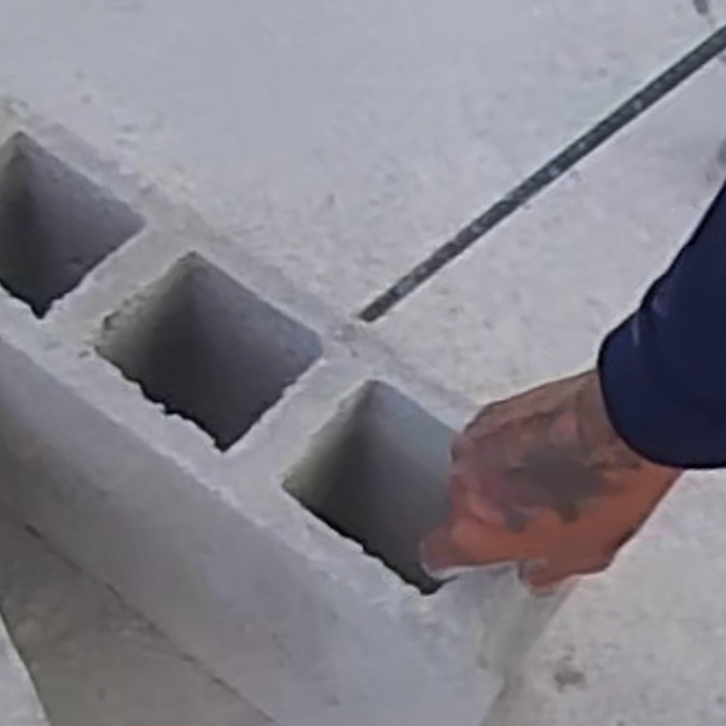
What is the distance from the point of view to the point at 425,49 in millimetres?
1044

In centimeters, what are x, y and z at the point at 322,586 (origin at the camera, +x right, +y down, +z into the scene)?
(-1.8, 9.9, 59.2)

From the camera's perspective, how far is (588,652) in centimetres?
78.7

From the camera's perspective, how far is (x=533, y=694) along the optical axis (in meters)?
0.765

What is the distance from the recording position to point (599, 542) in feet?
1.767

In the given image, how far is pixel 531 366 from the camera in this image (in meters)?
0.899

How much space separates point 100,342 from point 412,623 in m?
0.197

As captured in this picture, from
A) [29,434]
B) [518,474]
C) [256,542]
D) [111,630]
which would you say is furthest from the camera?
[111,630]

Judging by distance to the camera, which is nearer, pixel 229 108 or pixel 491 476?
pixel 491 476

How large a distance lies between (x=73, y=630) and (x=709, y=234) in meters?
0.448

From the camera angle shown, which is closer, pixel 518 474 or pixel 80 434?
pixel 518 474

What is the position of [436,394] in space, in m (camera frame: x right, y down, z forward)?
(0.034, 0.015, 0.637)

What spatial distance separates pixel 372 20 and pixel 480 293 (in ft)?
0.857

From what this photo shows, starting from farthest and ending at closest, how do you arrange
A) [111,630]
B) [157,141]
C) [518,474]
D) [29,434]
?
[157,141] > [111,630] > [29,434] > [518,474]

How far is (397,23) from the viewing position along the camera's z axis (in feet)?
3.457

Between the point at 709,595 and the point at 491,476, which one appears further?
the point at 709,595

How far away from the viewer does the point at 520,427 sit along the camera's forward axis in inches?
21.53

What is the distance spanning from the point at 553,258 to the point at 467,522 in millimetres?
423

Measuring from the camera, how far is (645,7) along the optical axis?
1.096 metres

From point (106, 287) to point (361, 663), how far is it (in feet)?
0.705

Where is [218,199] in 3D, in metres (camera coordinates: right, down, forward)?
(-0.099, -0.111, 0.926)

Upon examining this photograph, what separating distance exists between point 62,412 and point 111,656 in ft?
0.605

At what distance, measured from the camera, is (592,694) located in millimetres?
772
